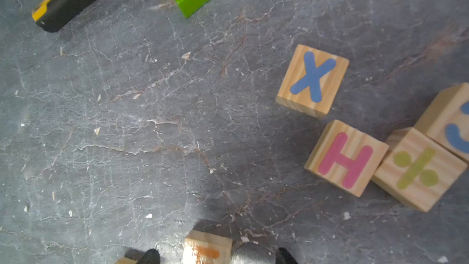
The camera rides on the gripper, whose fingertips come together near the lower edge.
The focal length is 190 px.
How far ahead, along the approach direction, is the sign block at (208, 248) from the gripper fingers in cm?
2.0 cm
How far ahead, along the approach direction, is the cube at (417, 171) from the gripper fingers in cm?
2.3 cm
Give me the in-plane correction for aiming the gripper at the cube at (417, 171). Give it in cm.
10.4 cm right and 3.7 cm up
